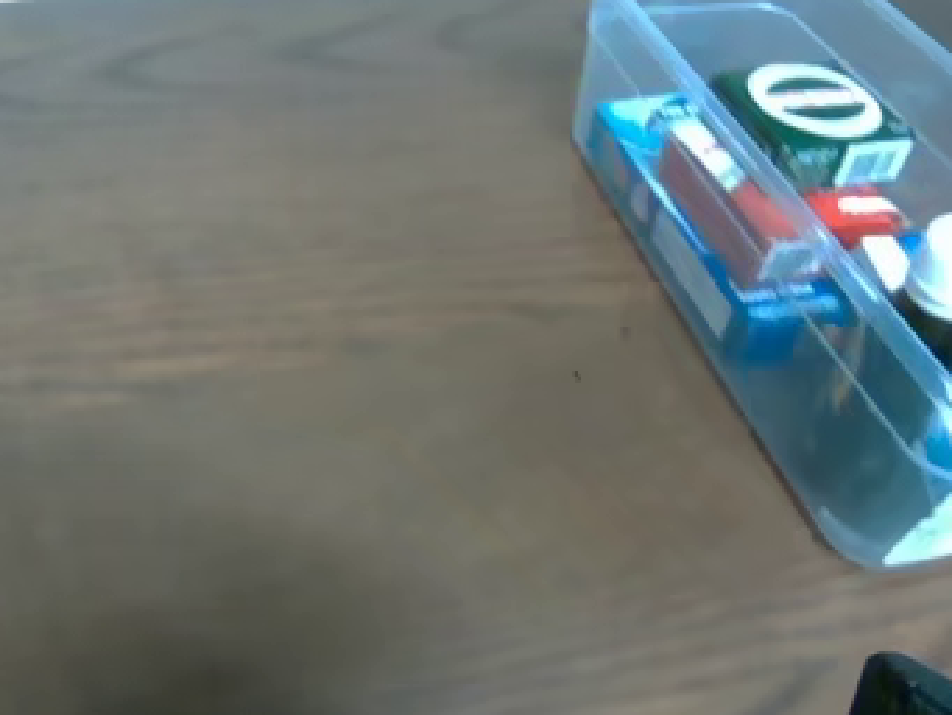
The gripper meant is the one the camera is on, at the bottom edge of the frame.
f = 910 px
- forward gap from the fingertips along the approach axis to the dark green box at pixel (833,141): 30 cm
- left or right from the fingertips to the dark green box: right
